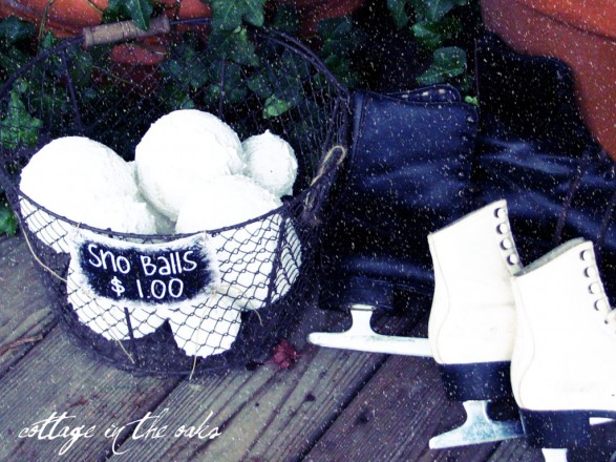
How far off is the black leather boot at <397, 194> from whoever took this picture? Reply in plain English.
130 cm or so.
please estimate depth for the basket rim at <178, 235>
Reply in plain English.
111 cm or so.
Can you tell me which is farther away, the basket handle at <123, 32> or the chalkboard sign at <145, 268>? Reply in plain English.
The basket handle sits farther back.
